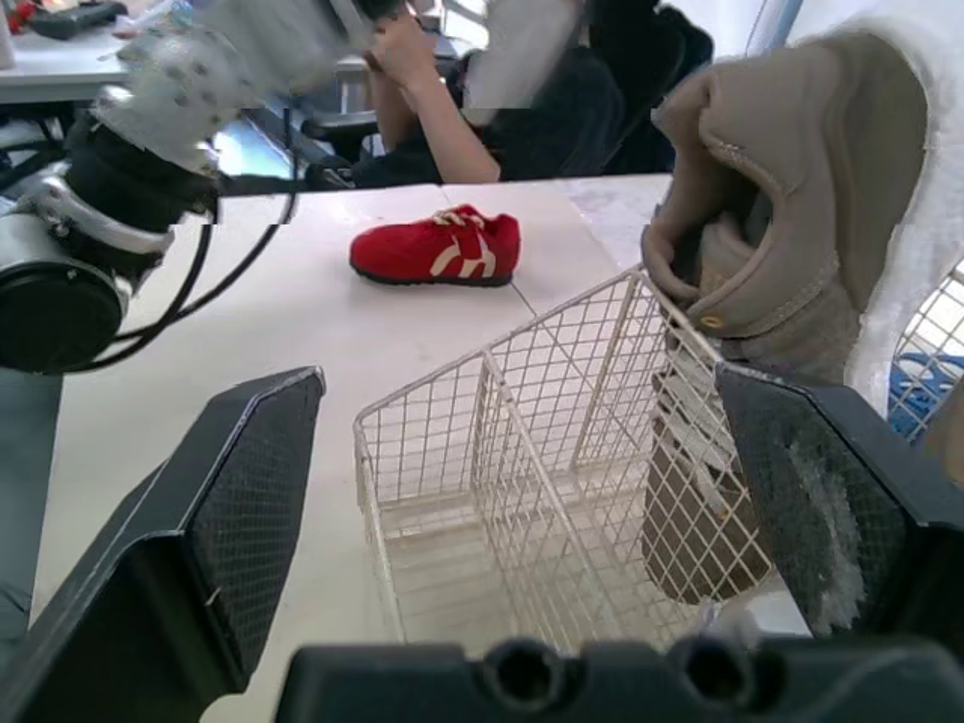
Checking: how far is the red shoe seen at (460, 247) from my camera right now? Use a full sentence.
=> Measured from the camera, the red shoe seen at (460, 247) is 55.1 centimetres away.
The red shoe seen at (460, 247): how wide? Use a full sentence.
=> In reality, the red shoe seen at (460, 247) is 6.4 centimetres wide.
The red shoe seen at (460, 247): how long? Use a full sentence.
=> Based on the photo, the length of the red shoe seen at (460, 247) is estimated at 15.9 centimetres.
